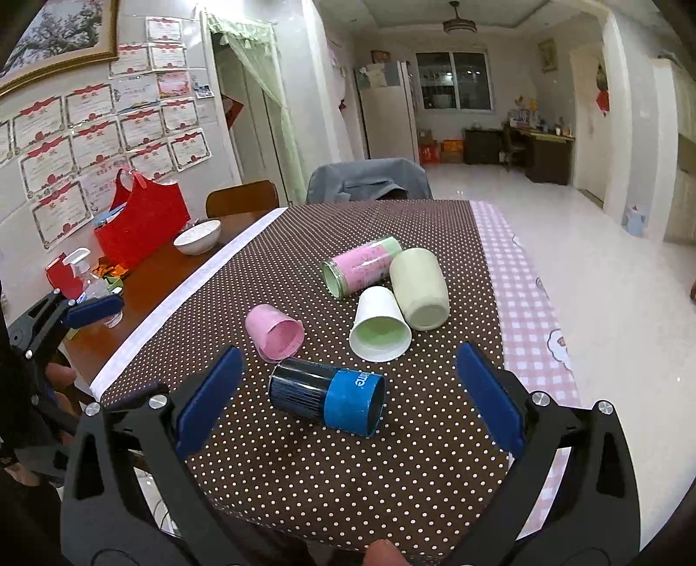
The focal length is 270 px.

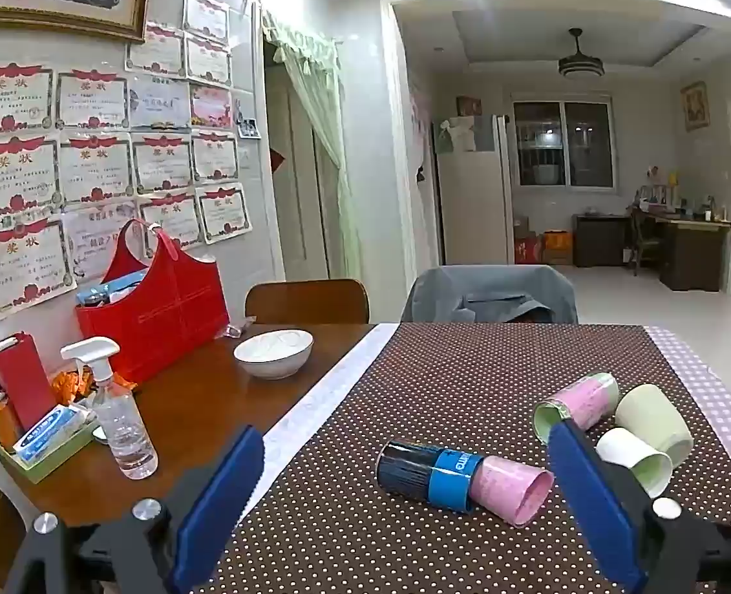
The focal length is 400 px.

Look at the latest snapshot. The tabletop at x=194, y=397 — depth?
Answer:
About 732 millimetres
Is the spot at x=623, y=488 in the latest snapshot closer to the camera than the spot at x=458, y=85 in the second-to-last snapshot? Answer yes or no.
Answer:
Yes
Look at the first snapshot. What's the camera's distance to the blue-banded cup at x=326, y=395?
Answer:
About 229 millimetres
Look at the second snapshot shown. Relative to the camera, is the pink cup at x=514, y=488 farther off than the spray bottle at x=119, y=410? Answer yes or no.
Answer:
No
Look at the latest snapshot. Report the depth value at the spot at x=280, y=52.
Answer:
About 1678 millimetres
